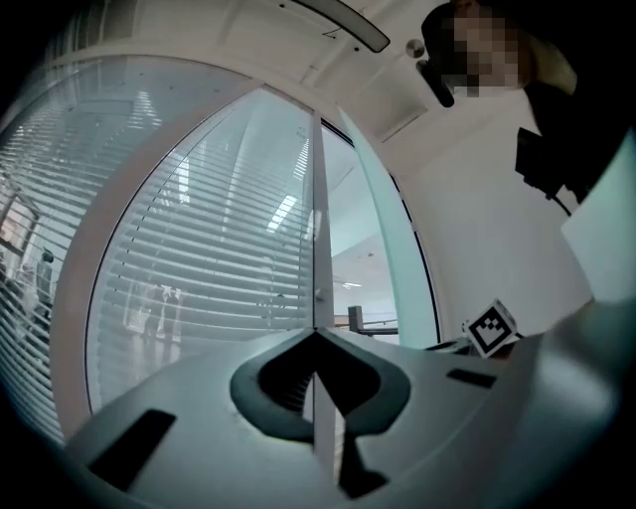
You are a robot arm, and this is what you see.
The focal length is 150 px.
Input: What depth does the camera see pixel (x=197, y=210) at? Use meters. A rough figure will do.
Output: About 0.24 m
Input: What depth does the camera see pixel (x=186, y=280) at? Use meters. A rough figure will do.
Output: About 0.20 m
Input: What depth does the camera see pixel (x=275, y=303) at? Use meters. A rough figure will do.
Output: About 0.27 m
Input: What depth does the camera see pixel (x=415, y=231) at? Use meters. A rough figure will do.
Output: About 1.02 m
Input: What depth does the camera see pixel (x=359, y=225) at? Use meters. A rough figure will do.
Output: About 2.17 m
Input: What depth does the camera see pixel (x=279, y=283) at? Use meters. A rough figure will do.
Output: About 0.29 m
